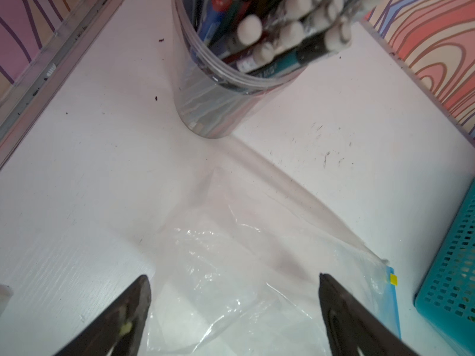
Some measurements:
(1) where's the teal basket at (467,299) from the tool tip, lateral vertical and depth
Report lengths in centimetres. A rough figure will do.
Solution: Right 33 centimetres, down 19 centimetres, forward 11 centimetres.
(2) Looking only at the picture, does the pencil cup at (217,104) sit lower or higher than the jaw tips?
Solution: The pencil cup at (217,104) is higher in the picture.
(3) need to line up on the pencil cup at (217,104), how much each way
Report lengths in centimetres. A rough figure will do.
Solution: Left 1 centimetre, up 6 centimetres.
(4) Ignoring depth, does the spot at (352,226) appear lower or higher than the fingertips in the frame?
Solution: In the frame, the spot at (352,226) appears higher than the fingertips.
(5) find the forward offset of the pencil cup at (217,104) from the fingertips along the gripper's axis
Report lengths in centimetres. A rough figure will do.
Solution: Approx. 10 centimetres.
